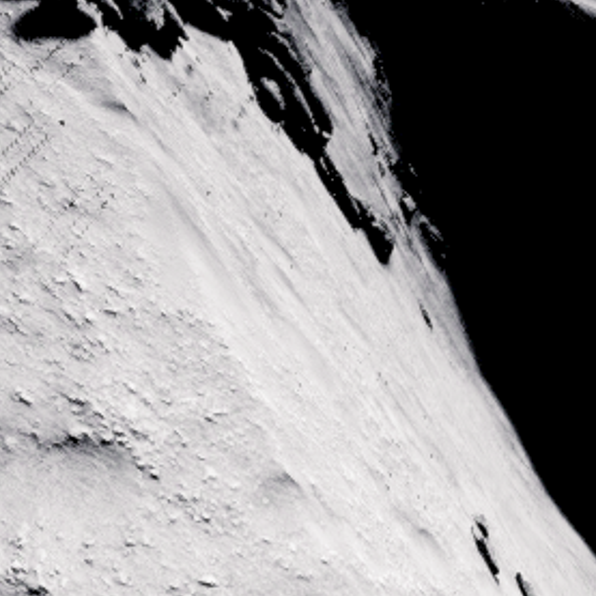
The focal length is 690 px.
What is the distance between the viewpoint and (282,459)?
4.93 m

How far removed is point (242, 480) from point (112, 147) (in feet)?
11.2

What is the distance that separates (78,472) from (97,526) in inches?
12.8

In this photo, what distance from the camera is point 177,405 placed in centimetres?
459

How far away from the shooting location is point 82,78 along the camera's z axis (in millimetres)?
6877

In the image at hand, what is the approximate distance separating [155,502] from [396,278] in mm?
14690

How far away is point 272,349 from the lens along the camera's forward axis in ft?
21.3

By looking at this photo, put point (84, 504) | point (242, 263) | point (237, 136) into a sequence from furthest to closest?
1. point (237, 136)
2. point (242, 263)
3. point (84, 504)

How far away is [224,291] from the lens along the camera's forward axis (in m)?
6.21

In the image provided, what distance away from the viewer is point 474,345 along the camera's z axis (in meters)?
23.6

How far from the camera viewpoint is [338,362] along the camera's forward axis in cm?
866

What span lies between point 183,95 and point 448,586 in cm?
714

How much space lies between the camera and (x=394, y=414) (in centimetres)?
988

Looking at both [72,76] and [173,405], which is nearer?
[173,405]

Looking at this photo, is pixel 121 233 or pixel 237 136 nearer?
pixel 121 233

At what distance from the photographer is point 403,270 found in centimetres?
1901

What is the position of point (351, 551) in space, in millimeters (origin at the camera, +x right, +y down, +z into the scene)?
(398, 1897, 5066)

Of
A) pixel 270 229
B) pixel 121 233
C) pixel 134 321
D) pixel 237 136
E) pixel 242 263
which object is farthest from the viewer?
pixel 237 136

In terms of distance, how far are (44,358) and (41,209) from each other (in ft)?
4.66

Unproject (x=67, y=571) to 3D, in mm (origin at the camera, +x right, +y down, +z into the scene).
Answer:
(-1130, 1344, 3321)

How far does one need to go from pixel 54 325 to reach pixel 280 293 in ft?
13.1

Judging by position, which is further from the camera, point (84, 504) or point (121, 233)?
point (121, 233)

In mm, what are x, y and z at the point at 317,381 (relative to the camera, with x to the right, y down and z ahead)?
(202, 905, 7315)
